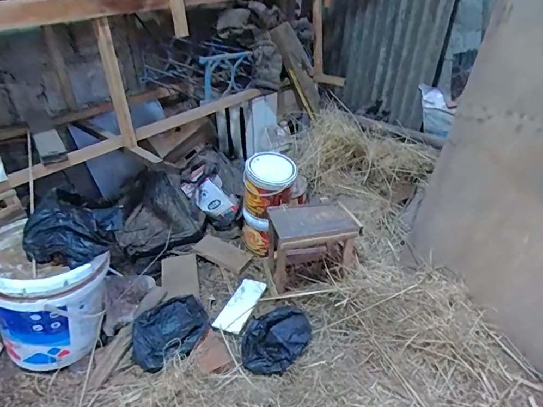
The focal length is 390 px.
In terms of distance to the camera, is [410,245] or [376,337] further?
[410,245]

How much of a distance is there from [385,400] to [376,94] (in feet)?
6.179

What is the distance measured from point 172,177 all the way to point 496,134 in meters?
1.177

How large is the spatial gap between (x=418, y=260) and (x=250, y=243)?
0.605 m

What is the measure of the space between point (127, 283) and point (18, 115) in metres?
0.851

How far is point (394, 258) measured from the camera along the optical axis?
53.40 inches

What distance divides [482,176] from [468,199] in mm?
84

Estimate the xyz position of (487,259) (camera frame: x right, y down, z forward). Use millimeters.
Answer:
(662, 173, 1179)

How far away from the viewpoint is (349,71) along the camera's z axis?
2517 millimetres

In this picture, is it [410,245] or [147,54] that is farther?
[147,54]

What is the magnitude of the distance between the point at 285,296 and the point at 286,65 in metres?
1.040

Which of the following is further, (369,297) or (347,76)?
(347,76)

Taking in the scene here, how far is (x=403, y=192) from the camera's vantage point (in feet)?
5.747

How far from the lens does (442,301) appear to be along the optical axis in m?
1.140

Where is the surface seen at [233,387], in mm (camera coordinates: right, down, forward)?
(-102, 499, 1046)

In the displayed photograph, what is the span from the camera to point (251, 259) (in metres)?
1.470

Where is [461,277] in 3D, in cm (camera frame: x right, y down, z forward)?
(58.3, 22.9, 118.5)

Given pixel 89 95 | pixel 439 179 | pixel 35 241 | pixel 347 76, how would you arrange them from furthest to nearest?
pixel 347 76 > pixel 89 95 > pixel 439 179 > pixel 35 241

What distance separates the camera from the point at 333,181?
67.95 inches

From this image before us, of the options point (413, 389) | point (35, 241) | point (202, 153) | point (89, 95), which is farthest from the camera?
point (89, 95)

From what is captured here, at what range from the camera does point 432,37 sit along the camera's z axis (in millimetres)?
2036

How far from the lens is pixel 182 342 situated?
108.7 cm

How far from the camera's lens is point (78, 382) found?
1054 mm
